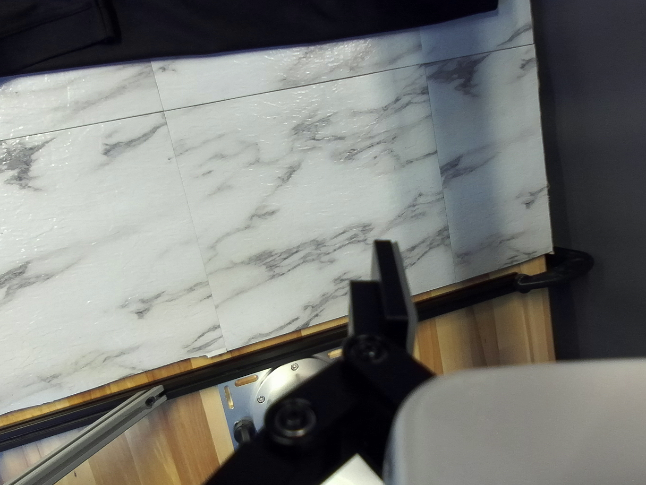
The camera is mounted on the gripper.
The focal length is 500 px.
**Question:** what depth is the spot at (566, 191) at
**Answer:** About 68.0 cm

**Question:** what depth is the spot at (582, 223) at
**Answer:** About 67.4 cm

**Question:** what depth is the spot at (293, 154) at
**Answer:** About 56.5 cm

**Question:** what depth is the spot at (331, 147) at
**Answer:** About 57.6 cm

**Question:** what depth is the spot at (440, 183) at
**Answer:** About 62.2 cm

